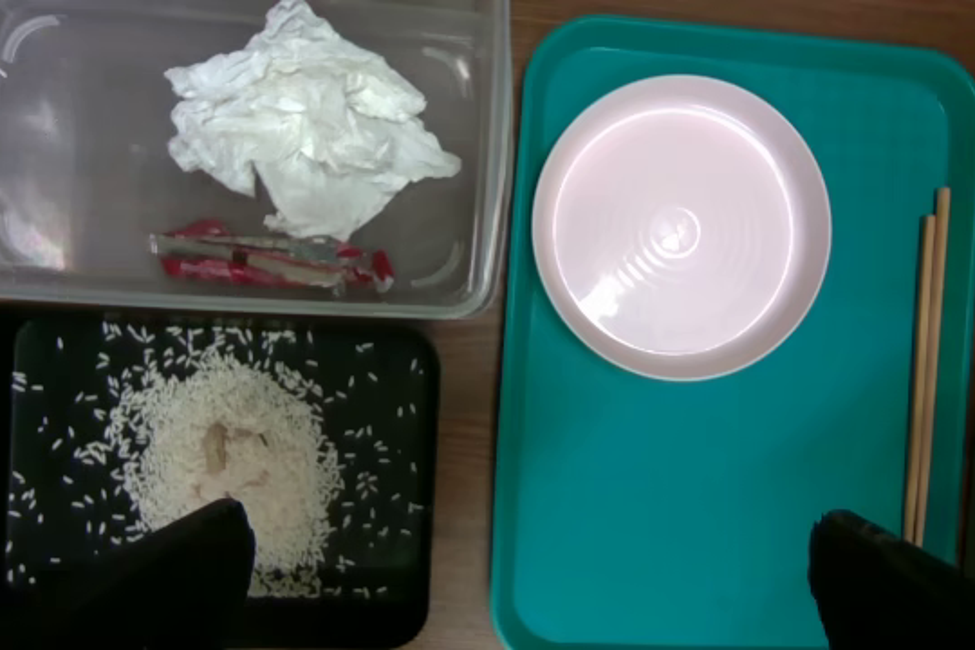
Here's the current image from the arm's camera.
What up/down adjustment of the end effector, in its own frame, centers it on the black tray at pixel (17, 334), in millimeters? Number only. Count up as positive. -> -85
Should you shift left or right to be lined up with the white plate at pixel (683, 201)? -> right
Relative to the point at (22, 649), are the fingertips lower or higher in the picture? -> Higher.
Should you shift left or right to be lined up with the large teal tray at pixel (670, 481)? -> right
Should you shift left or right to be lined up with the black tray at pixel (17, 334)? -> left
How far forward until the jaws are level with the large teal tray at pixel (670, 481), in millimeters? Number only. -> 228
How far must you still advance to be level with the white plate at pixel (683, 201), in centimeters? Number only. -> 30.4
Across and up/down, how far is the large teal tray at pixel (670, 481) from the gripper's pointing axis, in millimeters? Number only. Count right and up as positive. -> (89, -186)
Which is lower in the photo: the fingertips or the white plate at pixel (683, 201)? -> The fingertips.
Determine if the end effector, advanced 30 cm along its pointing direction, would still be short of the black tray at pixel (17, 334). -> No.
